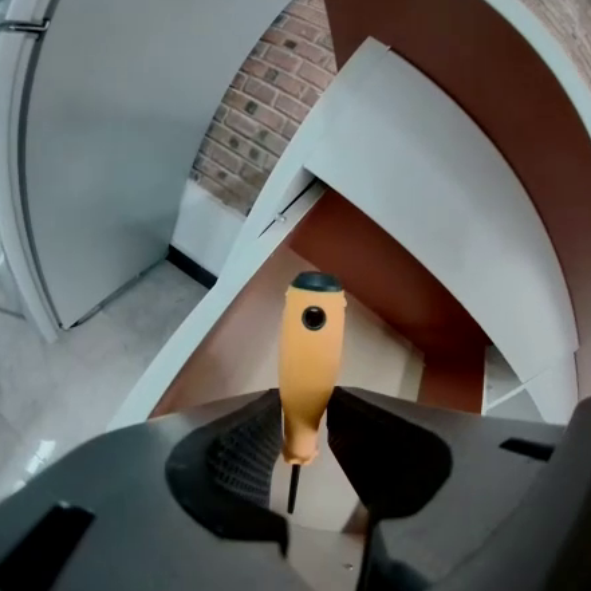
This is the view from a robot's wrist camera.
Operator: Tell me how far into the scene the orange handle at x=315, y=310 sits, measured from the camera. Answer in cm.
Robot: Around 8.8 centimetres.
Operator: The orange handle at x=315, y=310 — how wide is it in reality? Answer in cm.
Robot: Around 2.8 centimetres.
